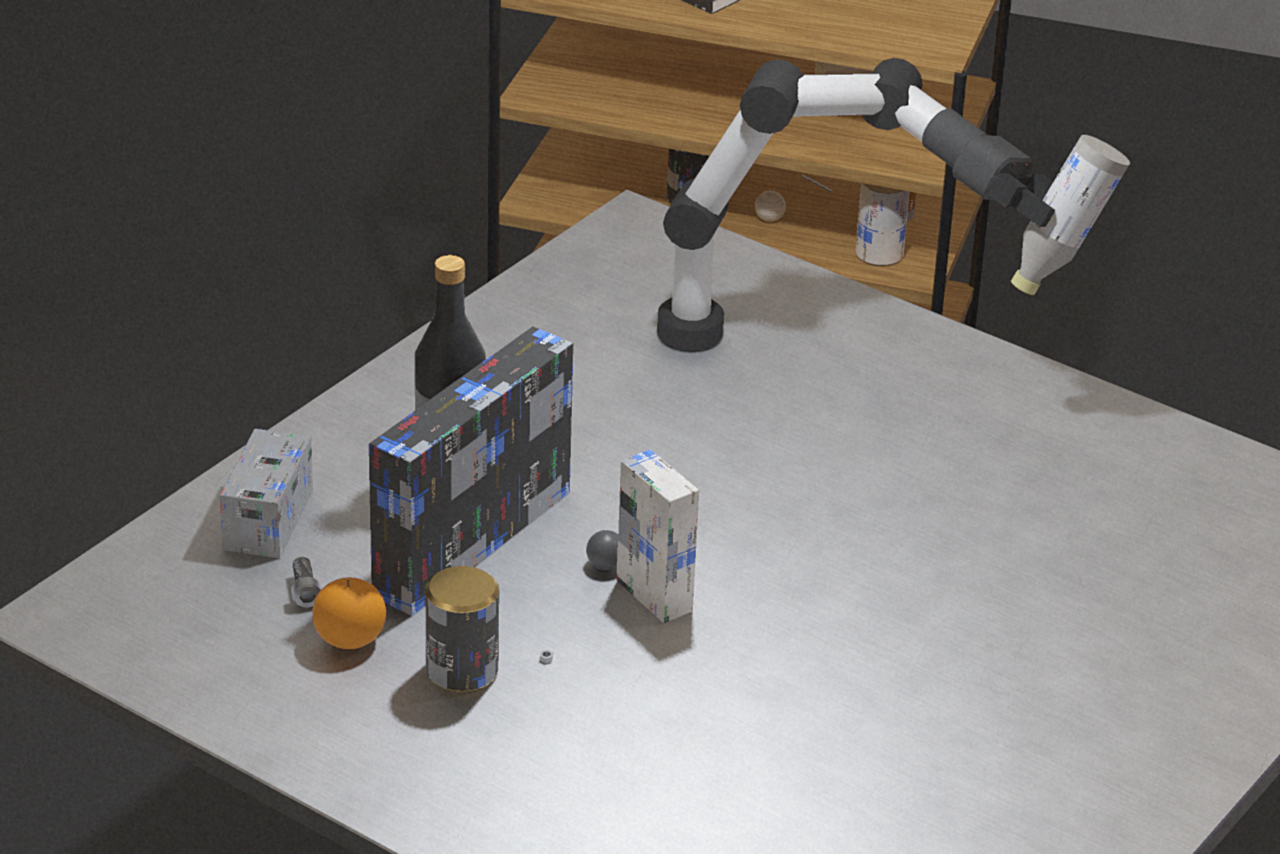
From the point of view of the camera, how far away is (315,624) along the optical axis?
3.247 m

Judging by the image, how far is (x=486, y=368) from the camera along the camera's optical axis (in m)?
3.344

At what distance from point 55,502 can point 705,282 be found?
1411 mm

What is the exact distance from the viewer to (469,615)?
3.156 meters

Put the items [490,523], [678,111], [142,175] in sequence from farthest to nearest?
1. [142,175]
2. [678,111]
3. [490,523]

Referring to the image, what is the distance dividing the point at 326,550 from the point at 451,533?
6.41 inches

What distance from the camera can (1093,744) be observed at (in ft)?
10.435

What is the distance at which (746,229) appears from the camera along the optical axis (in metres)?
4.412

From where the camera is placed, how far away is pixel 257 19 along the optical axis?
19.664 ft

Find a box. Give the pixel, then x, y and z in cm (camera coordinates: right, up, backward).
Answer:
(657,535), at (1.8, -11.2, -327.0)

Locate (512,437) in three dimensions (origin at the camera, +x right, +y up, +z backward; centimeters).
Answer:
(-13.4, -1.1, -335.4)

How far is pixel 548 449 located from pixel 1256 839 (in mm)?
1300

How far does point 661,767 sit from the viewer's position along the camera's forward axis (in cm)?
313.1

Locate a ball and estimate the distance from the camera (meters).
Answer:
[603,549], 3.362 meters

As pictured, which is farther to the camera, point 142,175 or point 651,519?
point 142,175

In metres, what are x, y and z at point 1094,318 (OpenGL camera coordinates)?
(0.747, 0.178, -5.229)

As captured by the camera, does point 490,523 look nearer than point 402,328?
Yes

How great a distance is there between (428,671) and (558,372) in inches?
14.54

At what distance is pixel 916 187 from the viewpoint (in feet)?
13.803
